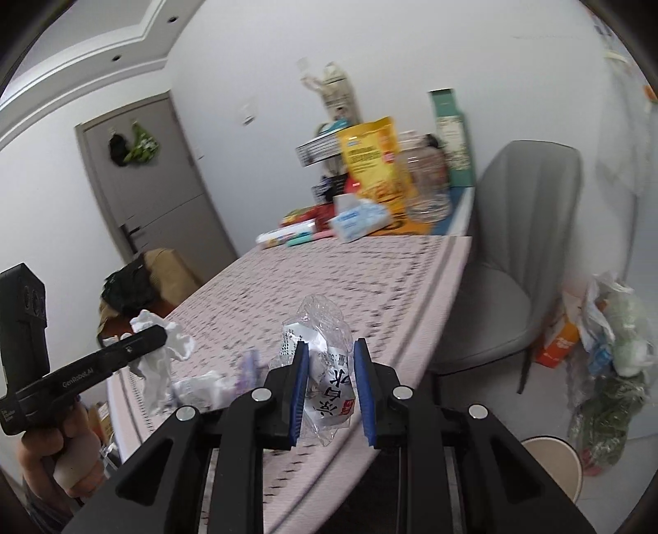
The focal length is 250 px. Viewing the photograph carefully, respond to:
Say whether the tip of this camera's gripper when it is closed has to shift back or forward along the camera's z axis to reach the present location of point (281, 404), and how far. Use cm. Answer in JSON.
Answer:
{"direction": "back", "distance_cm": 4.9}

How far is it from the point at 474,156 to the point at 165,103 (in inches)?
87.32

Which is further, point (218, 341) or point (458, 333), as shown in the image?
point (458, 333)

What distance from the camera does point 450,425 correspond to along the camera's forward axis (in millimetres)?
67

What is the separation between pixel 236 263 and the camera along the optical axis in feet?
2.645

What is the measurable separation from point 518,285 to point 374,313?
0.642 meters

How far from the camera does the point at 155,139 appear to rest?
138.6 cm

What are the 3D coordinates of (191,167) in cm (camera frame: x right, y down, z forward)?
(-113.1, -94.5, 170.7)

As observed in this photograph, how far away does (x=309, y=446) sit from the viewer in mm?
220

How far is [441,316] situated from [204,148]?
1.960 m

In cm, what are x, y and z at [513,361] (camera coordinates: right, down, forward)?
(81.3, 35.3, 85.9)

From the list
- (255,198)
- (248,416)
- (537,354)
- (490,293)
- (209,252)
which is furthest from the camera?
(209,252)

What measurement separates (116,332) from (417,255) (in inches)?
42.75

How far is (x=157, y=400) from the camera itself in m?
0.145

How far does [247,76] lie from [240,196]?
860 millimetres

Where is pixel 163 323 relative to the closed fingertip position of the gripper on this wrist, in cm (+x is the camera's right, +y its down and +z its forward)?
(-14.5, 0.0, 5.4)

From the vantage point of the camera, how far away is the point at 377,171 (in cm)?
68.6

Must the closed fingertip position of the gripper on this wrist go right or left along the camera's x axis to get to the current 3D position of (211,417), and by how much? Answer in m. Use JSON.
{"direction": "left", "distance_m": 0.042}

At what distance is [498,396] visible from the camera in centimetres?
77.4

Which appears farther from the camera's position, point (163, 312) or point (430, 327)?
point (163, 312)

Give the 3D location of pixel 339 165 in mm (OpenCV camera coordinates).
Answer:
(39, -454, 911)

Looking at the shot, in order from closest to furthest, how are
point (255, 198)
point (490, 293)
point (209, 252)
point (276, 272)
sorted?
point (276, 272) < point (490, 293) < point (255, 198) < point (209, 252)

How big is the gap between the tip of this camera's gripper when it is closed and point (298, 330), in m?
0.023

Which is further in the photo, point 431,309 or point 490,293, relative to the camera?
point 490,293

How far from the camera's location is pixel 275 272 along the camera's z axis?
2.024 feet

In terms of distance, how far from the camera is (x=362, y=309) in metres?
0.384

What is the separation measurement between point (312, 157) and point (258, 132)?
1.713 feet
